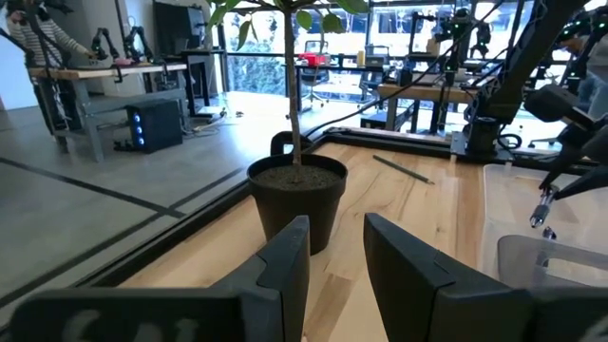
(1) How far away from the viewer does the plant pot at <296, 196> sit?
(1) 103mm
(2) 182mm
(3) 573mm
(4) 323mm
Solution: (4) 323mm
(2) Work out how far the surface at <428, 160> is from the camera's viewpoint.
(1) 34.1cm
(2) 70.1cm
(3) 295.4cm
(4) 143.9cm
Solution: (2) 70.1cm
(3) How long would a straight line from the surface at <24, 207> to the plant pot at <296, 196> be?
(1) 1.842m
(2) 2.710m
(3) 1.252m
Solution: (2) 2.710m
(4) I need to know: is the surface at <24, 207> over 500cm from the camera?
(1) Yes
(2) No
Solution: (2) No
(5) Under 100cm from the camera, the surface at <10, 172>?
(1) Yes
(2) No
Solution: (2) No
